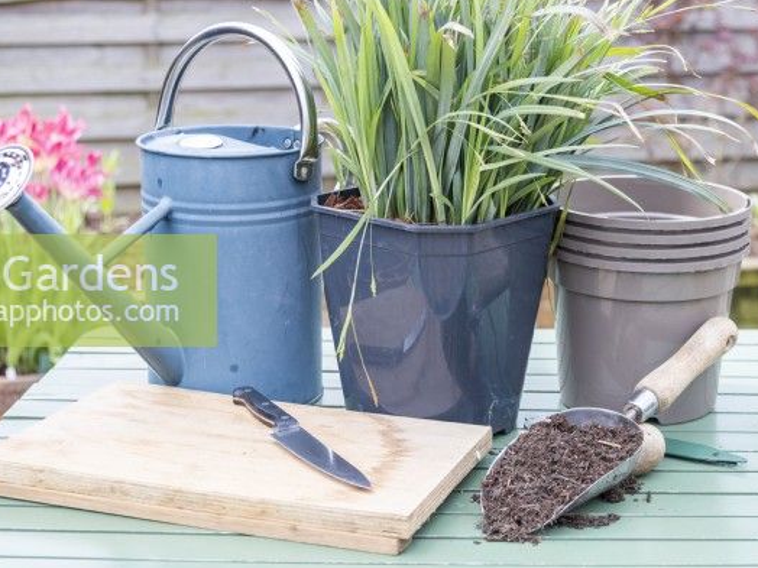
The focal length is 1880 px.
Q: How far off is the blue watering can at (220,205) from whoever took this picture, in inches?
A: 69.0 inches
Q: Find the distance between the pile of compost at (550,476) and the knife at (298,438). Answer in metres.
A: 0.227 metres
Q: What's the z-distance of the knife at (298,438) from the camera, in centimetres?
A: 165.7 centimetres
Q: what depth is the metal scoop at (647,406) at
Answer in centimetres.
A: 169.6 centimetres
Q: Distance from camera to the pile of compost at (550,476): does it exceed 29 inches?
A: yes
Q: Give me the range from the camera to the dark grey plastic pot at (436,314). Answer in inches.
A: 65.9 inches
